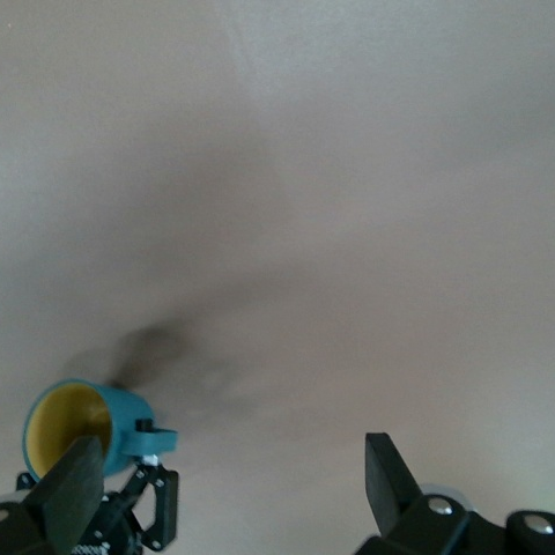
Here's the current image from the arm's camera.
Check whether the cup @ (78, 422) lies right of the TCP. No
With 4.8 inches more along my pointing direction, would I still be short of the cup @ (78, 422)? Yes
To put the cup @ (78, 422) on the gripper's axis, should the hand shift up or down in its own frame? Down
